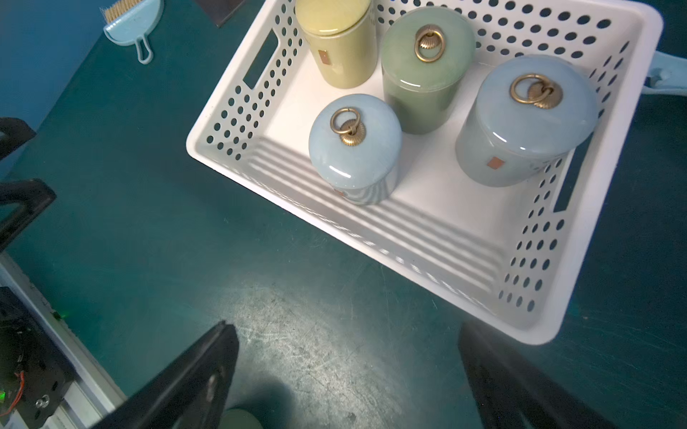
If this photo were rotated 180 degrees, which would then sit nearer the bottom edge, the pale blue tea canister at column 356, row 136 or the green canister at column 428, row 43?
the green canister

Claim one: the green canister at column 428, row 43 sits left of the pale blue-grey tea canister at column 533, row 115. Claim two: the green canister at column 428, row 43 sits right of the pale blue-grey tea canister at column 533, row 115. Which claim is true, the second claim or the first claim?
the first claim

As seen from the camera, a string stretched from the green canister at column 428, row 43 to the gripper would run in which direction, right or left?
left

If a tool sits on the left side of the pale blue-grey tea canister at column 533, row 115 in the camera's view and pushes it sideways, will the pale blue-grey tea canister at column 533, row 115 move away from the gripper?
yes

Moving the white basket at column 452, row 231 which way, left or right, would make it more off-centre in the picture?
right

